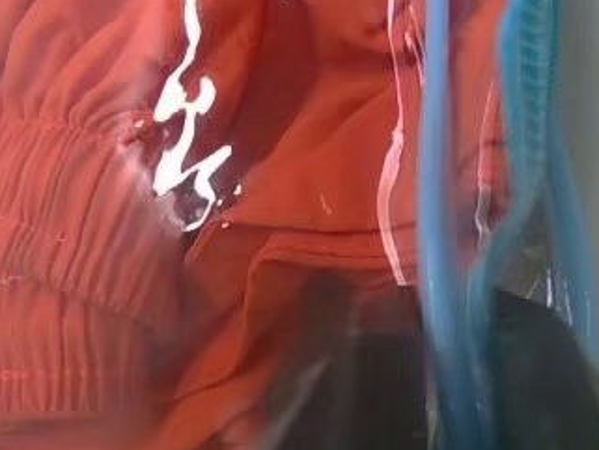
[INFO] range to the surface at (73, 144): 11.9 cm
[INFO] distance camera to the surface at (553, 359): 6.9 cm
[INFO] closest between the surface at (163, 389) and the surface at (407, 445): the surface at (407, 445)
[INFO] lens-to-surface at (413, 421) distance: 6.4 cm
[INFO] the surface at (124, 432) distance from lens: 12.1 cm
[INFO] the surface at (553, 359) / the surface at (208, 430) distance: 6.6 cm
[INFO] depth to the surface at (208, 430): 11.8 cm
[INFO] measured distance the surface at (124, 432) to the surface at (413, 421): 7.0 cm
